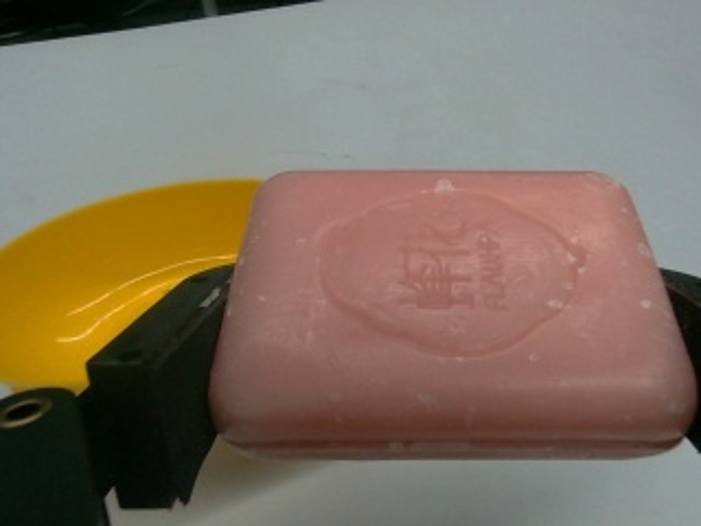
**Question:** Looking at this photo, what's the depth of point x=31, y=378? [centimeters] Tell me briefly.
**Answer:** The depth of point x=31, y=378 is 15.4 cm.

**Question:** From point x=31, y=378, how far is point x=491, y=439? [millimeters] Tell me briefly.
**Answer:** A straight line from point x=31, y=378 to point x=491, y=439 would be 148 mm long.

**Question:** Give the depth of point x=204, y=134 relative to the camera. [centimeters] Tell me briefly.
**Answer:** Measured from the camera, point x=204, y=134 is 28.5 cm away.

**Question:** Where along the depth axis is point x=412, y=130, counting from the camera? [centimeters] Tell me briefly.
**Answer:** The camera is separated from point x=412, y=130 by 28.9 cm.

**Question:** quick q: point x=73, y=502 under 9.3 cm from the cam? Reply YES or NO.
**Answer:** YES

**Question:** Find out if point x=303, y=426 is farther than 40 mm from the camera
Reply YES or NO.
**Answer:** YES

